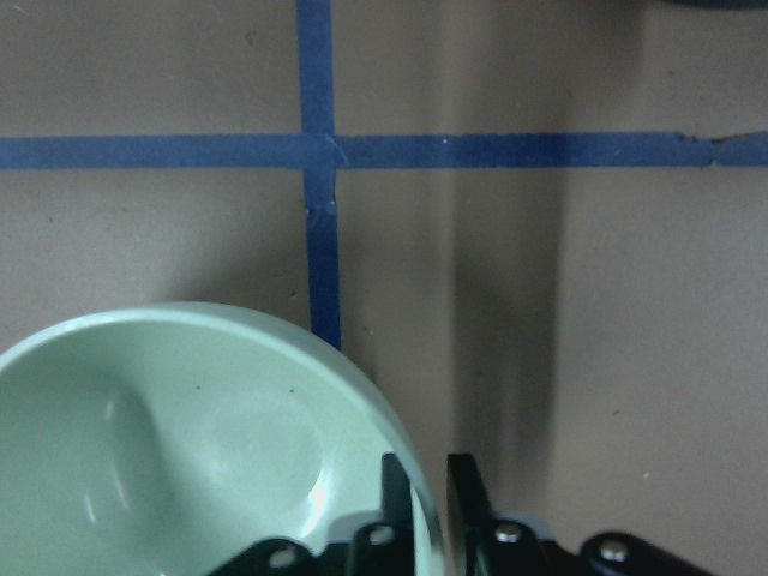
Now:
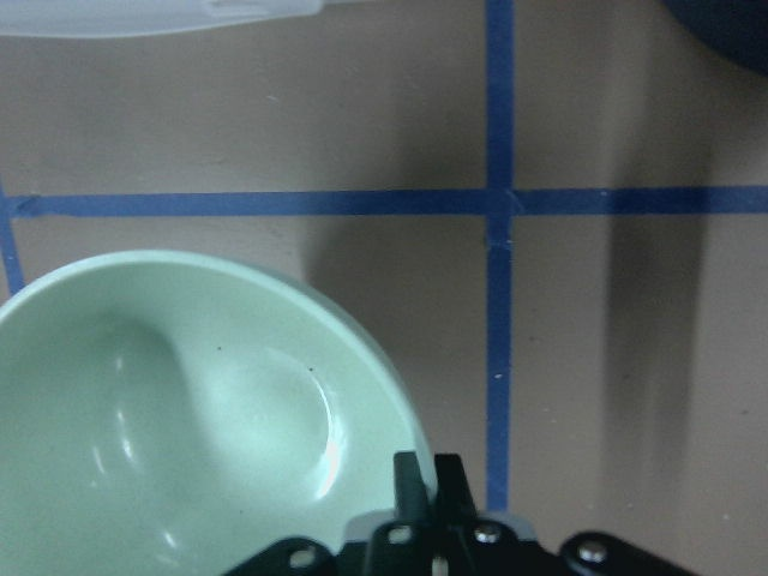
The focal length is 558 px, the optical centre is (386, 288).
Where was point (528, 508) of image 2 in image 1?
hidden
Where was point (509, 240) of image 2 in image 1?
[333, 202]
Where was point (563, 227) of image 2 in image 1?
[398, 185]
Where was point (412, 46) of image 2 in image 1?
out of view
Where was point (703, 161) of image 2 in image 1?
[560, 102]
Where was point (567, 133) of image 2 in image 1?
[397, 63]
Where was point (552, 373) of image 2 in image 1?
[393, 371]
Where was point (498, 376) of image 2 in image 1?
hidden
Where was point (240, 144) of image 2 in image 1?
out of view
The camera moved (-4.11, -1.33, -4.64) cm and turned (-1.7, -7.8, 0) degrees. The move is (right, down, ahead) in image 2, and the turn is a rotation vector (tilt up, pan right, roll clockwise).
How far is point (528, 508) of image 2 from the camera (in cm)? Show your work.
In image 1: hidden, so can't triangulate
Estimated depth ≈ 25.0 cm
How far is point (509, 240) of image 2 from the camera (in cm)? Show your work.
In image 1: (333, 202)
Lens distortion: small
Without the rotation = (333, 202) rotated by (1.7, 7.8, 0) degrees = (409, 185)
Parallax in x = 409 - 509 = -100 px
Pixels from centre = 409 - 386 = 23 px
Depth = (focal length × move right - pixels from centre × move ahead) / parallax = (558 × (-4.11) - 23 × (-4.64)) / (-100) = (-2293.38 - (-106.72)) / (-100) = -2186.66 / (-100) = 21.9 cm
